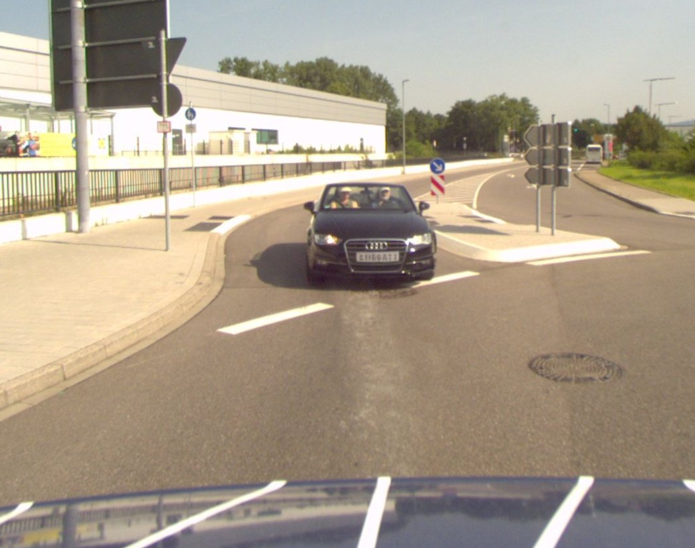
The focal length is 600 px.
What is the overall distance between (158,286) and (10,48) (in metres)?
31.2

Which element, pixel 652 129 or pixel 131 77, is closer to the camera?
pixel 131 77

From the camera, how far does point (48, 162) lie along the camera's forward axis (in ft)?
85.5

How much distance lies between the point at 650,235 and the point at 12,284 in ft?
45.8

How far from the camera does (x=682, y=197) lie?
998 inches

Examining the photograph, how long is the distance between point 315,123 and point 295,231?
165 feet

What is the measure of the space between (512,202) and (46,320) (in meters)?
22.4

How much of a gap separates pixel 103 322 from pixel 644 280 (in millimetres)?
7472

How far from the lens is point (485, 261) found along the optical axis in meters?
10.2

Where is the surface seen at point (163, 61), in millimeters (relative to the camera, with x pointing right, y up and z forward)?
(-3069, 3572, 9788)

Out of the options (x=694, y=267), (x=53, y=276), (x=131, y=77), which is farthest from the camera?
(x=131, y=77)

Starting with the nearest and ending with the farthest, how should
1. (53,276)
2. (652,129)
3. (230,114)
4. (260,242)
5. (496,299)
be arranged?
(496,299)
(53,276)
(260,242)
(230,114)
(652,129)

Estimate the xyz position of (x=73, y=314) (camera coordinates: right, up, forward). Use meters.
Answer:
(-3.00, -0.40, 6.97)

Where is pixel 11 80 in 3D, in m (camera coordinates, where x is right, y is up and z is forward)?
(-18.55, 10.78, 33.08)

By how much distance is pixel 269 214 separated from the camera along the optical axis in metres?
19.2

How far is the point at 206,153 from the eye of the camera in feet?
158

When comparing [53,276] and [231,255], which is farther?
[231,255]

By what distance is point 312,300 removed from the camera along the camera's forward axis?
26.0 ft

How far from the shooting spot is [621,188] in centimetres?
3297

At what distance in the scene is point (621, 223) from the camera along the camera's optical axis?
58.9 feet

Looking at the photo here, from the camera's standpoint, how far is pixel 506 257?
10429 mm

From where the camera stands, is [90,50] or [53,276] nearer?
[53,276]

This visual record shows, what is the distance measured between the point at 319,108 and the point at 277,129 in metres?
7.97
